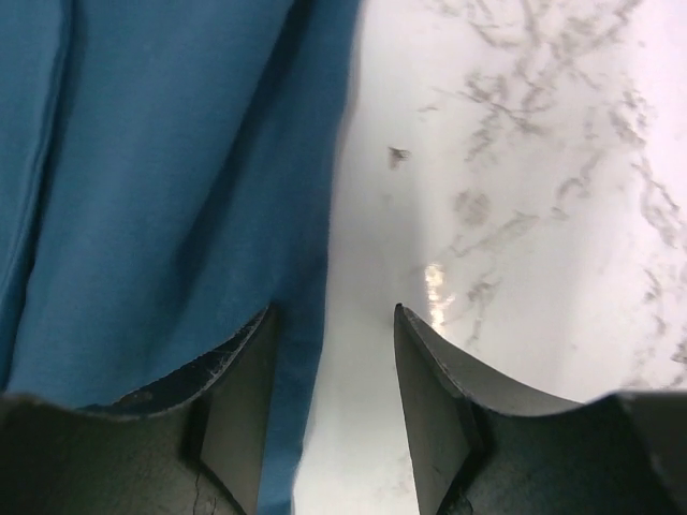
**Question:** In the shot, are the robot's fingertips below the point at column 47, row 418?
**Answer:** no

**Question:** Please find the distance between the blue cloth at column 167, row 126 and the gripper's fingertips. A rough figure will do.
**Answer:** ~9 centimeters

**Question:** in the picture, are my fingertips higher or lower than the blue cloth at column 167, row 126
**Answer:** lower

